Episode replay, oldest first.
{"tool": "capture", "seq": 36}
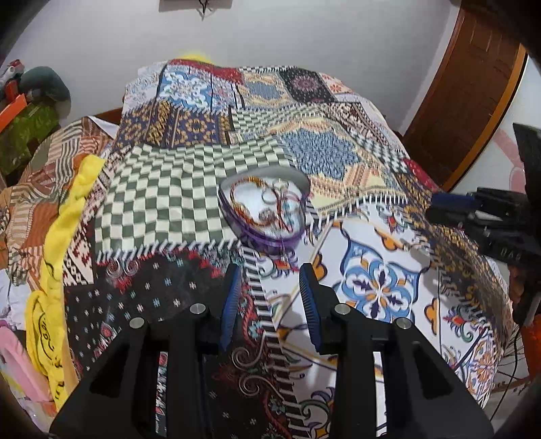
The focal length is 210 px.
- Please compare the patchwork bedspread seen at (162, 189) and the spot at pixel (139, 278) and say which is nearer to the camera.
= spot at pixel (139, 278)
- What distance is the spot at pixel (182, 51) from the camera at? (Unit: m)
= 0.843
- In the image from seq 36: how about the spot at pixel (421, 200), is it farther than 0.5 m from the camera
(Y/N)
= N.
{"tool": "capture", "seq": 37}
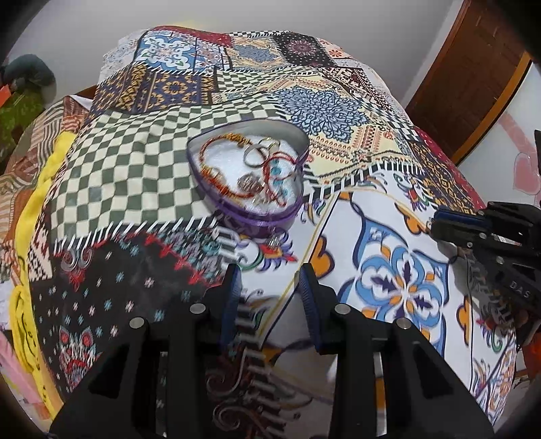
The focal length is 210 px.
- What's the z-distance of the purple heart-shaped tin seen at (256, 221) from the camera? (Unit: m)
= 0.132
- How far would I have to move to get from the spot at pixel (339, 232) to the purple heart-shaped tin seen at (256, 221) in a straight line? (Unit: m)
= 0.057
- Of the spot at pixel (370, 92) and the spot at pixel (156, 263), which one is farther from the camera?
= spot at pixel (370, 92)
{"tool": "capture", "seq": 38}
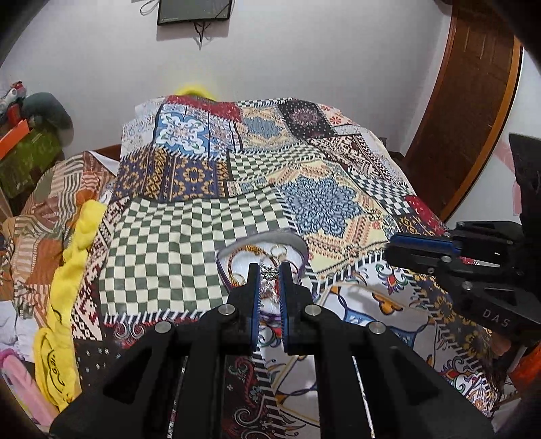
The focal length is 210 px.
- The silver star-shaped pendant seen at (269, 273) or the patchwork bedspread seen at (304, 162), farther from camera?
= patchwork bedspread
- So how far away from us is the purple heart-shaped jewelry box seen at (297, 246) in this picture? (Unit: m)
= 0.232
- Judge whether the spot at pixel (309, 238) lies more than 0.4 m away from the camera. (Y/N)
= N.
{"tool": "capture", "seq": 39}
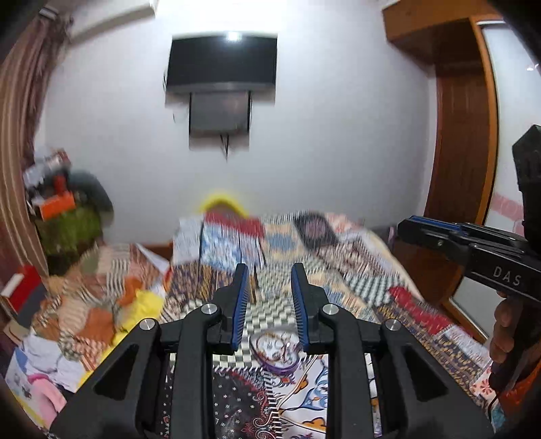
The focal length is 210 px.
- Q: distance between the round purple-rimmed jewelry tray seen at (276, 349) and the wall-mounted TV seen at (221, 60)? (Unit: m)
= 1.480
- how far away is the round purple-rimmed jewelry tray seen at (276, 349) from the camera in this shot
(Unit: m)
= 0.318
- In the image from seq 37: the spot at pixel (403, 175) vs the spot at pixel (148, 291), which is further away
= spot at pixel (403, 175)
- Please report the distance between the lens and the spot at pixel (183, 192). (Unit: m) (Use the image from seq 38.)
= 0.339
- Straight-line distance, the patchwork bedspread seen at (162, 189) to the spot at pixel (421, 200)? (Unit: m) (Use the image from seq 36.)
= 0.388
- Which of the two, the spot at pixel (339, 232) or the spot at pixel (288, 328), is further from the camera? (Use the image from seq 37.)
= spot at pixel (339, 232)
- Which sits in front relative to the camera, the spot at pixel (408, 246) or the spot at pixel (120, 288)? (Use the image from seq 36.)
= spot at pixel (120, 288)
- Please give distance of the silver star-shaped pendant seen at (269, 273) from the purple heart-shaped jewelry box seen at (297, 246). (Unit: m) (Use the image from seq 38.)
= 0.045
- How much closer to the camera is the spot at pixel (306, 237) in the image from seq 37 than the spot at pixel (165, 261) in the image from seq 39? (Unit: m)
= 0.714
